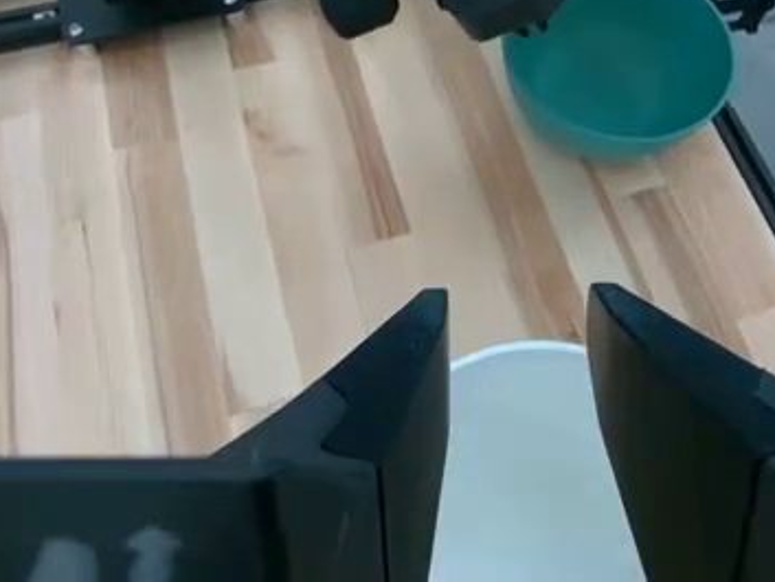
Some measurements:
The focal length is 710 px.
Operator: Depth estimate for the teal green bowl @ (615, 77), please.
A. 75.4 centimetres
B. 51.0 centimetres
C. 165.4 centimetres
D. 111.7 centimetres
Robot: B.
Operator: Is the gripper currently to the right of the teal green bowl @ (615, 77), so that it must move left?
A. No
B. Yes
Robot: A.
